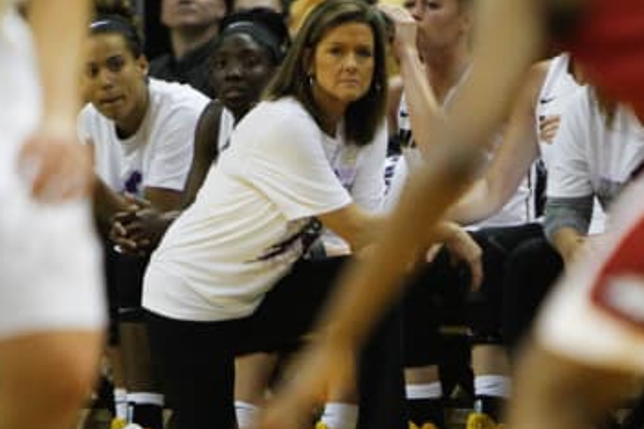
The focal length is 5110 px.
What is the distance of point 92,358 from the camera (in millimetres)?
7296

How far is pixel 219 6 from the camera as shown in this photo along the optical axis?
21.3 meters

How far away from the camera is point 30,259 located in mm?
7040

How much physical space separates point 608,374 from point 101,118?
1255 cm

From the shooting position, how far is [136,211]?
1791 cm

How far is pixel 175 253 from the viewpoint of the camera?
16.4m

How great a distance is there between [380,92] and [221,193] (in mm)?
613

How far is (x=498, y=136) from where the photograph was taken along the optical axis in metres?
17.4

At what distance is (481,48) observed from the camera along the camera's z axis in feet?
21.0

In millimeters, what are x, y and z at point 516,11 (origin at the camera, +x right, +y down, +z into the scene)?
(239, -250, 6287)

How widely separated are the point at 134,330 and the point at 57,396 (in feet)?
36.4

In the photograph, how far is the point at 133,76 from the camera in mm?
18556

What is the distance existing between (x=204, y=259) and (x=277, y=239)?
0.25 meters

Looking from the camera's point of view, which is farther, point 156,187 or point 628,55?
point 156,187

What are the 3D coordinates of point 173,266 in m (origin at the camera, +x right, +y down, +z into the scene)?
(-0.48, 0.17, 16.38)

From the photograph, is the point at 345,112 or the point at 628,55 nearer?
the point at 628,55

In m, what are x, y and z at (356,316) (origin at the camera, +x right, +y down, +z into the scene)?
(0.04, 0.12, 6.21)

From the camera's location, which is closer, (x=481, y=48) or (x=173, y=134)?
(x=481, y=48)

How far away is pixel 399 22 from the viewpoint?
16750 mm

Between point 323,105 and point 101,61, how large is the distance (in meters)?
2.27

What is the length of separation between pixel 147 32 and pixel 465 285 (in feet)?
31.4
